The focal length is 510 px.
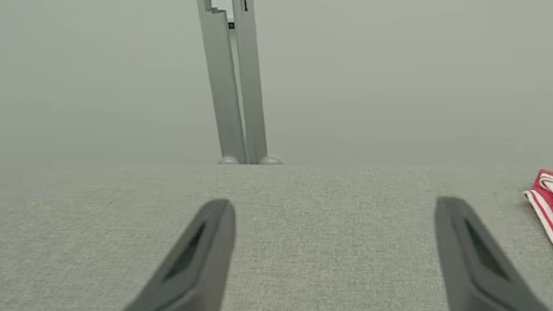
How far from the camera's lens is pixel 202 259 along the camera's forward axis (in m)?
0.091

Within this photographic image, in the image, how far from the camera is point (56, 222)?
0.414 meters

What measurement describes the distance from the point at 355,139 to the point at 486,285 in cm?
70.2

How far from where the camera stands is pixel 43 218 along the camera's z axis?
1.386 ft

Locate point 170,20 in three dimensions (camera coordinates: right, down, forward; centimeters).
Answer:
(-15.0, -19.4, 75.2)

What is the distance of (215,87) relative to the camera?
2.583ft

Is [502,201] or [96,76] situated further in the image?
[96,76]

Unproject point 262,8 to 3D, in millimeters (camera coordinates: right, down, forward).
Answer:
(-19, -204, 721)

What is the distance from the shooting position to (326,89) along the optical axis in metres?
0.753

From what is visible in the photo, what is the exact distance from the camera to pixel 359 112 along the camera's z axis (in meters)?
0.757

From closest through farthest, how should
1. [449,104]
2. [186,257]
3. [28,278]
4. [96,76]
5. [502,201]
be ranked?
[186,257], [28,278], [502,201], [449,104], [96,76]

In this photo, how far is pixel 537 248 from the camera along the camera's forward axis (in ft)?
1.095

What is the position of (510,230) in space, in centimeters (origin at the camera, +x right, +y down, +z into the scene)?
(17.0, 5.5, 35.6)

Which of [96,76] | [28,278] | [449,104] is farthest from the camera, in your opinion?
[96,76]

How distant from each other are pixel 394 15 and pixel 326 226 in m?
0.413

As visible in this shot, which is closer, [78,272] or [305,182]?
[78,272]

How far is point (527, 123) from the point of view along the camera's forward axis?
71.5 cm

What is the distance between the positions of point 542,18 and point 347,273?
519mm

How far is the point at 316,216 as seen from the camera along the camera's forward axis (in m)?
0.394

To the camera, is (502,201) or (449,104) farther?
(449,104)

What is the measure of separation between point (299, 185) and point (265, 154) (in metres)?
0.374

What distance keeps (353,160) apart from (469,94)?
0.646ft
